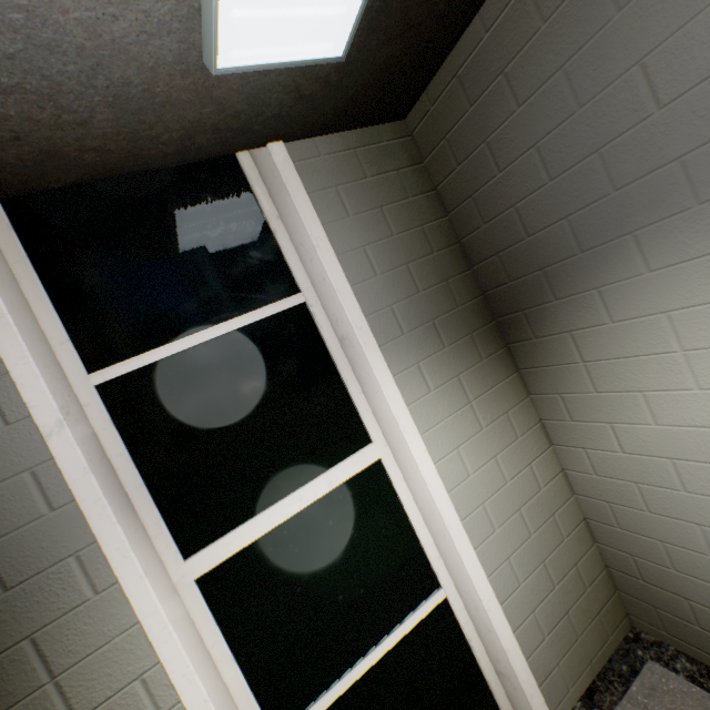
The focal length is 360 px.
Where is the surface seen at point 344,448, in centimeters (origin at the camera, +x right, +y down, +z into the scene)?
(-5, 49, 185)

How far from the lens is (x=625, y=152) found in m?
1.27

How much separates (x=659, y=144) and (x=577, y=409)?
1.22 m

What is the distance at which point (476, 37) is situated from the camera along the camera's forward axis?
153 cm

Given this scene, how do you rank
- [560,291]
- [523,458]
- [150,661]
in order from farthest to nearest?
1. [523,458]
2. [560,291]
3. [150,661]

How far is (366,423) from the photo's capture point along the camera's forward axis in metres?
1.89

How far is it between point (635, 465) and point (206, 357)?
213 centimetres

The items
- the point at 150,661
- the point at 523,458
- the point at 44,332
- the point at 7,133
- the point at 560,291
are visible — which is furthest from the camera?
the point at 523,458

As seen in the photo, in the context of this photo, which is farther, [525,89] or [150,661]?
[525,89]

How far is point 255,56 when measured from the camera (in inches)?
45.0

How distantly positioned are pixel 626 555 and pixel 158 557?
2.43 meters

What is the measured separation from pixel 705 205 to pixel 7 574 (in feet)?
8.48

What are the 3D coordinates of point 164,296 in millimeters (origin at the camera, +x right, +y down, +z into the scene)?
(-871, -267, 1625)

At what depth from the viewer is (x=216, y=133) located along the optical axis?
147cm

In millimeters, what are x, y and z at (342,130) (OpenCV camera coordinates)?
(-67, -1174, 1855)

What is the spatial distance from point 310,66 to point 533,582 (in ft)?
8.84

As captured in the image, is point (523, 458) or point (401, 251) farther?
point (523, 458)

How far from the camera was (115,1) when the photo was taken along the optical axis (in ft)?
2.88

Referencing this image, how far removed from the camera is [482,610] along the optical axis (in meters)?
1.84

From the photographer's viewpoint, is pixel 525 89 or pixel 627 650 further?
pixel 627 650

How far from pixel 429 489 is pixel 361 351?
2.54 ft

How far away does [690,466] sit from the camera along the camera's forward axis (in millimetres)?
1525

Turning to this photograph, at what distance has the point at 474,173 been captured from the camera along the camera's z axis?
1.81 m
